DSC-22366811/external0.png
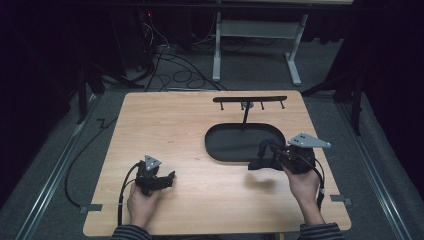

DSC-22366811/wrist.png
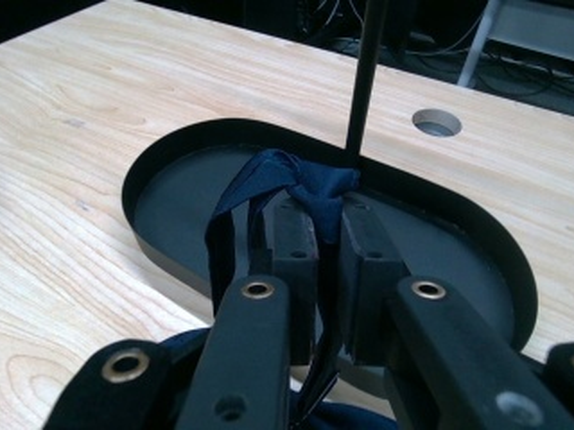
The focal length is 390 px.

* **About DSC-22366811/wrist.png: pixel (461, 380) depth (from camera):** 0.052 m
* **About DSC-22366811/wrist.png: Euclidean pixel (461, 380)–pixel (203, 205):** 0.279 m
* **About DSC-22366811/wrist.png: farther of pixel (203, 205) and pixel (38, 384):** pixel (203, 205)
